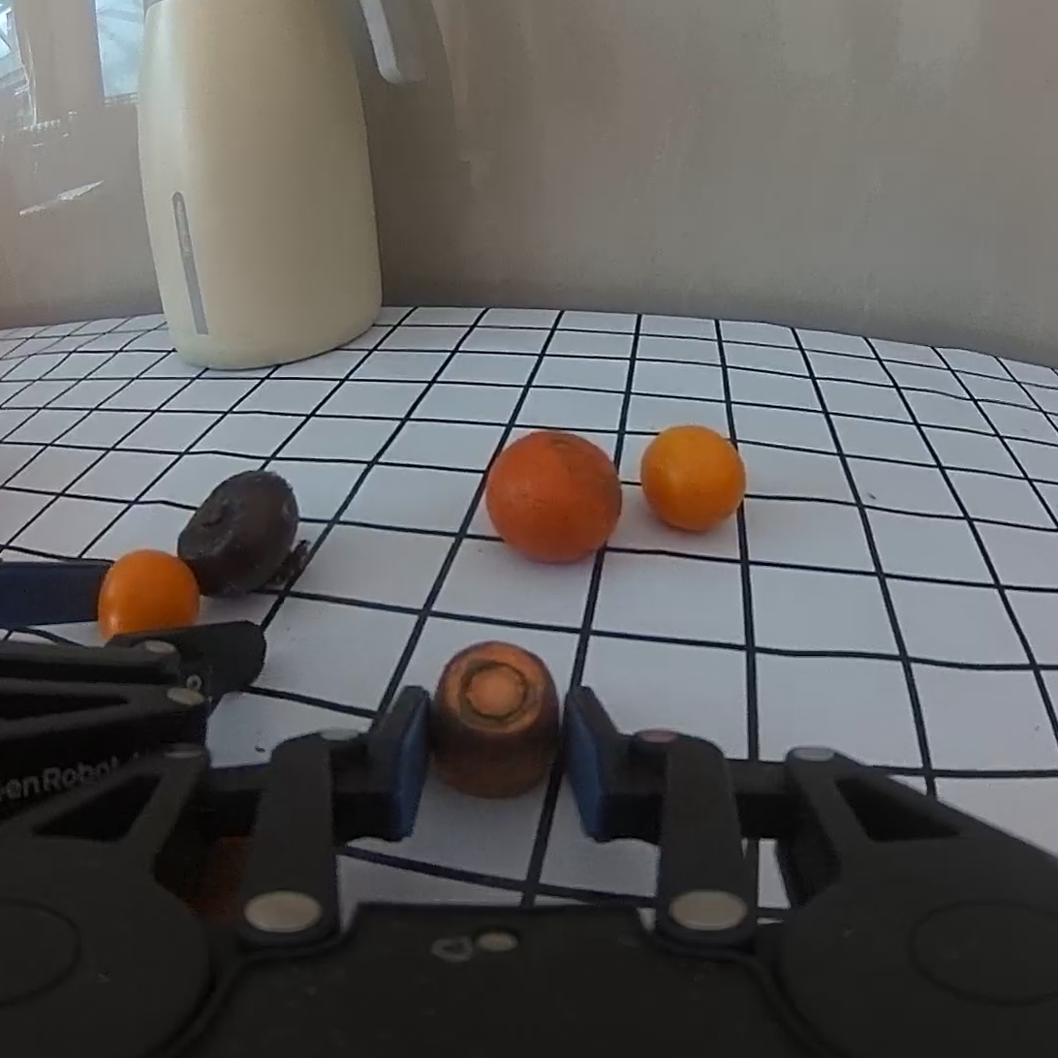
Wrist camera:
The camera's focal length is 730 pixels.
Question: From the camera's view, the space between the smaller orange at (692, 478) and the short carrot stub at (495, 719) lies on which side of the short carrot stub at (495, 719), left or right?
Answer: right

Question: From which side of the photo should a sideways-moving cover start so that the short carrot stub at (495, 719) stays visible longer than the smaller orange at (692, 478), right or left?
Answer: right

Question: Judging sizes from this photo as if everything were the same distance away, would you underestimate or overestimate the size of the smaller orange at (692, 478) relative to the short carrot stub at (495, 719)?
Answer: underestimate

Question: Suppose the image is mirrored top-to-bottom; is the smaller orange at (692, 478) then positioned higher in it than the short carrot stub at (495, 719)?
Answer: no

